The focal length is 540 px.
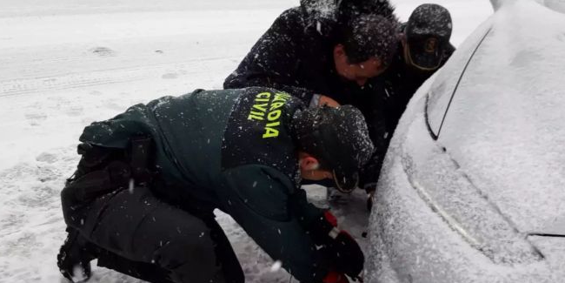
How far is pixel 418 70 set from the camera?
2.83 m

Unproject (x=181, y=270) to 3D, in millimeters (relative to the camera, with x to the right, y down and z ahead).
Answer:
(-354, 450, 1873)

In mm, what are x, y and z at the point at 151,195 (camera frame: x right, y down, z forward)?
(-493, 204, 2035)

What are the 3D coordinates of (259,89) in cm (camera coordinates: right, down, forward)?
(-9, -20, 206)

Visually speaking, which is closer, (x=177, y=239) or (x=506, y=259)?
(x=506, y=259)

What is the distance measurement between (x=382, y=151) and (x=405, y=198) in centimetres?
126

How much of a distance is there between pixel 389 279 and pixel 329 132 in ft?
1.62

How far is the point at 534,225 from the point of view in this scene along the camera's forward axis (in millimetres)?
1265

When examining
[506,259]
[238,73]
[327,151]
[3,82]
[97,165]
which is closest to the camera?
[506,259]

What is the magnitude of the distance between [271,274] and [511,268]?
1282 mm

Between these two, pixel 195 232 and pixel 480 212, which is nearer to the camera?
pixel 480 212

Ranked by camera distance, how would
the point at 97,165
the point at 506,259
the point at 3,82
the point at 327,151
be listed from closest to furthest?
the point at 506,259
the point at 327,151
the point at 97,165
the point at 3,82

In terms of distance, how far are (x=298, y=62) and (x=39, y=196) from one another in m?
1.52

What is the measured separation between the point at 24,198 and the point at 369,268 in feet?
6.35

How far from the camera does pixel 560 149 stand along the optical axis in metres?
1.34

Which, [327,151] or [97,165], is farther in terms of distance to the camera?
[97,165]

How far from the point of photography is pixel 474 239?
1345mm

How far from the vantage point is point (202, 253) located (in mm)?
1859

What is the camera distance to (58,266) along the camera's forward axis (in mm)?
2224

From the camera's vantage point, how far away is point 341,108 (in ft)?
5.95

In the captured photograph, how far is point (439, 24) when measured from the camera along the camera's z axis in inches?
107

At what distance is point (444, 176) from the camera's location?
1.53 m

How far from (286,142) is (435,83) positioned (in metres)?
0.65
